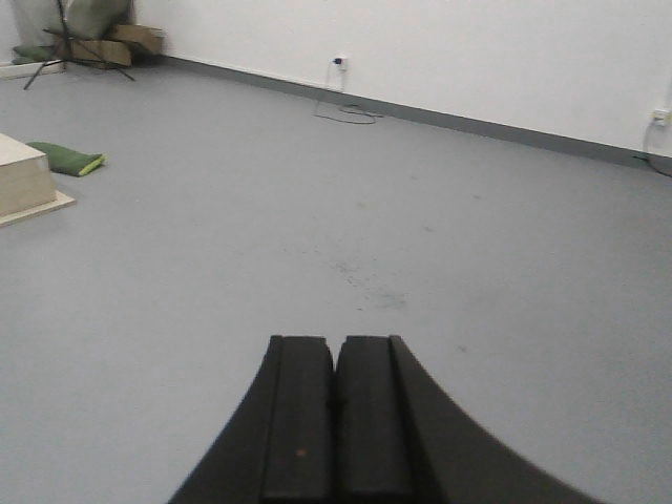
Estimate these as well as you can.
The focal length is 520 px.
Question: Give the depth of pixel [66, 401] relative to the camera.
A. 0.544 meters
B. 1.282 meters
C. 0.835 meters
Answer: B

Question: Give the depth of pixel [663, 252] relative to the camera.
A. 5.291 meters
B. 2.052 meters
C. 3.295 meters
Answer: B

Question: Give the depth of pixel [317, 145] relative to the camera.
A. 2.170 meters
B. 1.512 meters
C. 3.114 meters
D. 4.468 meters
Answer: C

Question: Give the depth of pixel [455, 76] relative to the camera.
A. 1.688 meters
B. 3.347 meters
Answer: B

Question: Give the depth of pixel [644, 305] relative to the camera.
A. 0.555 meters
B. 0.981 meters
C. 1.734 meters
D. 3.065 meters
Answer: C

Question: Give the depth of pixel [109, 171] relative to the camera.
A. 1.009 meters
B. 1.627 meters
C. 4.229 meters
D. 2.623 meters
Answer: D

